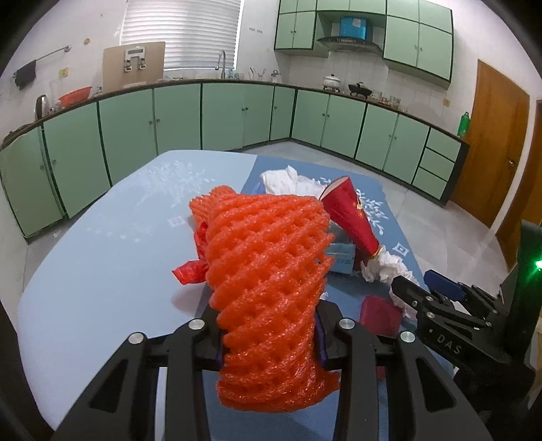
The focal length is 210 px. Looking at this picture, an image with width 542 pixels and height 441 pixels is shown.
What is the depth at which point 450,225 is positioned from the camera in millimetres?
1359

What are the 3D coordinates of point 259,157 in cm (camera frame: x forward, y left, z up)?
(49.9, 2.9, 18.5)

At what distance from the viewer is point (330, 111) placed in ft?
6.62

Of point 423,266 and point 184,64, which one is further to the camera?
point 184,64

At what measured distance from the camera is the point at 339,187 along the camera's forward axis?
0.669 feet

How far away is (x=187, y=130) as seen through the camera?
1469 mm

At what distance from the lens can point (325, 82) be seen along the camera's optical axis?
2.01 meters

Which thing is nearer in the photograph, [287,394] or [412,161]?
[287,394]

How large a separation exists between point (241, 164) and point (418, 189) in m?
2.07

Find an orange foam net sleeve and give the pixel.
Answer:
[268, 288]

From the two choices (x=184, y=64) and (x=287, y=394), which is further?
(x=184, y=64)

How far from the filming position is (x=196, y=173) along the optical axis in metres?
0.40

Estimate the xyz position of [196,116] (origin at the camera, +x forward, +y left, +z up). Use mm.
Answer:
(1457, 622, 951)

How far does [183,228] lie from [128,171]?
1.44m

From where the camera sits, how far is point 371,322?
0.17 meters

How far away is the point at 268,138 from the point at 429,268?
207.3 centimetres

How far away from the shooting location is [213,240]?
82 millimetres
